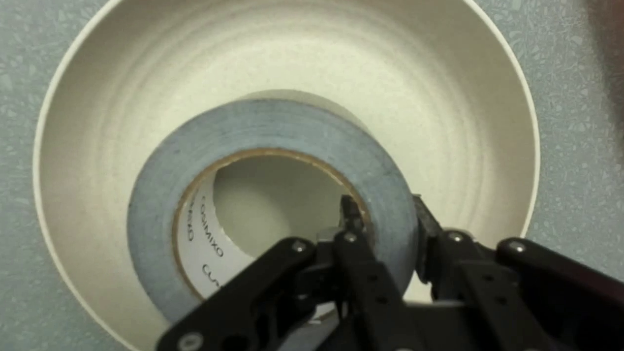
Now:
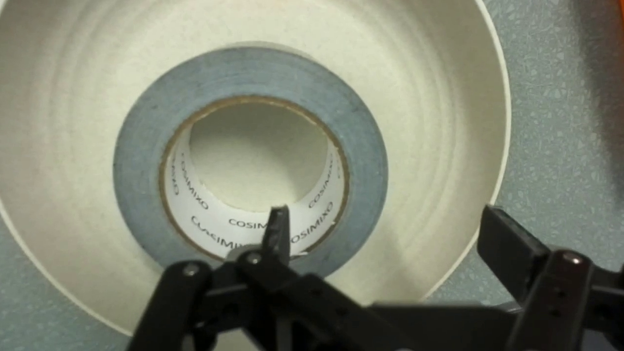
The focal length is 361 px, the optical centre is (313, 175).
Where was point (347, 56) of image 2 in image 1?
[378, 98]
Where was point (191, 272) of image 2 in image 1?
on the gripper
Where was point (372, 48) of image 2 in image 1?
[403, 90]
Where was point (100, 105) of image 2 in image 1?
[144, 149]
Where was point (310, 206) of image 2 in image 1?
hidden
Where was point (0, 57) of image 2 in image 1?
[59, 113]
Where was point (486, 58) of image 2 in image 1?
[516, 102]
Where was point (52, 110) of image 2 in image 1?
[100, 156]
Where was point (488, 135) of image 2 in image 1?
[518, 172]
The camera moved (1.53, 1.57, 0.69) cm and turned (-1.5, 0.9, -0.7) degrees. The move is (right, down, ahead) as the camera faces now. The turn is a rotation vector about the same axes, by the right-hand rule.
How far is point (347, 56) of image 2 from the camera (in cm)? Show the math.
In image 1: (378, 98)
Lens distortion: small
Corrected for the turn = (378, 98) rotated by (1.5, -0.9, 0.7) degrees = (374, 89)
Shift in y = 89 − 56 = 33 px
Pixels from centre = 89 − 175 = -86 px
Depth = (focal length × move down − pixels from centre × move ahead) ÷ shift = (361 × 1.57 − (-86) × 0.69) ÷ 33 = (566.77 − (-59.34)) ÷ 33 = 626.11 ÷ 33 = 19.0 cm
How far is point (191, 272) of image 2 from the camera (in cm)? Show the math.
In image 1: it moves with the camera, so can't triangulate
Depth by eye ≈ 10.6 cm
